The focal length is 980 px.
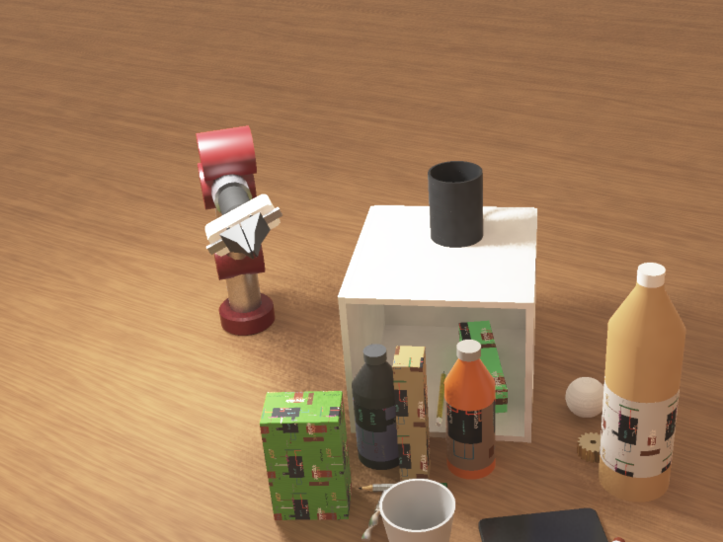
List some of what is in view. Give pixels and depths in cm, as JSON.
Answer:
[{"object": "phone", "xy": [542, 536], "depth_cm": 117.8}, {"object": "cup", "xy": [418, 513], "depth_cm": 118.3}, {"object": "bottle", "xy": [470, 415], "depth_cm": 123.3}, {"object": "pen", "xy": [441, 400], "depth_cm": 140.9}]

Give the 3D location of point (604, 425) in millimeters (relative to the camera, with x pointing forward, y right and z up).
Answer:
(1213, 301, -192)

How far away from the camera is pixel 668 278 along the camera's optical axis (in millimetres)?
1688

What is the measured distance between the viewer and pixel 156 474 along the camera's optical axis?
133.8 centimetres

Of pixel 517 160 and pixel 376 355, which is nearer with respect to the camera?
pixel 376 355

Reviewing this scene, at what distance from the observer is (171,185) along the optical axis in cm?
218.7

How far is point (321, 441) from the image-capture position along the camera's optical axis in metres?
1.176

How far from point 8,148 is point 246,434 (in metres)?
1.391

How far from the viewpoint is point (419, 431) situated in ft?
4.055

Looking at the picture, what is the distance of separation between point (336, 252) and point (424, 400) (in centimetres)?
68.8

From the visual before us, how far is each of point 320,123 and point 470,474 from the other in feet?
4.438

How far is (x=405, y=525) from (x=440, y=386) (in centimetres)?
29.7

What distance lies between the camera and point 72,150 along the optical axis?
7.920ft

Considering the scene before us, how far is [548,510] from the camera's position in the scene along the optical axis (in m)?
1.226

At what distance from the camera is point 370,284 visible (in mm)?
1298

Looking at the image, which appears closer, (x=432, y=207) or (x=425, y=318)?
(x=432, y=207)

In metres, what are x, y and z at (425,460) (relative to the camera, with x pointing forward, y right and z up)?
(1.258, 0.082, -0.243)

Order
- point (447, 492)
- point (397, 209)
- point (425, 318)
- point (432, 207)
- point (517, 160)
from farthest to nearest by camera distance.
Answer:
1. point (517, 160)
2. point (425, 318)
3. point (397, 209)
4. point (432, 207)
5. point (447, 492)
